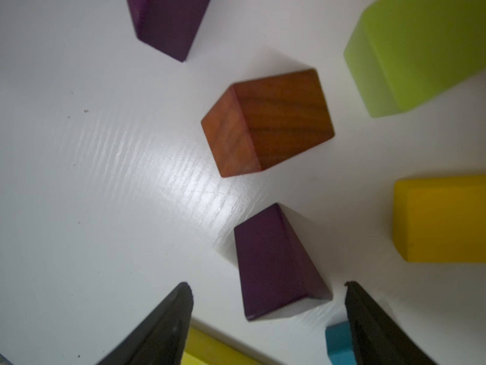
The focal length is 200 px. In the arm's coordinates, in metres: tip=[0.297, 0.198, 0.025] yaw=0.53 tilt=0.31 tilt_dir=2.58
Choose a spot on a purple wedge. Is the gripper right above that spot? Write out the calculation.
Purple wedge: pixel (274, 262)
Going straight down, the gripper lands at: (266, 295)
Gap right in the picture ≈ 0.003 m
Gap up in the picture ≈ 0.015 m
Picture right, in the arm's axes = (cos(yaw), sin(yaw)) = (cos(0.53), sin(0.53)) = (0.863, 0.506)
Picture up, in the arm's axes = (-sin(yaw), cos(yaw)) = (-0.506, 0.863)
Move = gap right × picture right + gap up × picture up = 0.003 × (0.863, 0.506) + 0.015 × (-0.506, 0.863) = (-0.005, 0.014) m
Target = tip + move = (0.297, 0.198) + (-0.005, 0.014) = (0.292, 0.212) m
Distance to move = √((-0.005)² + 0.014²) = 0.015 m
Lined up (within 0.02 m)? 0.015 < 0.02, so yes
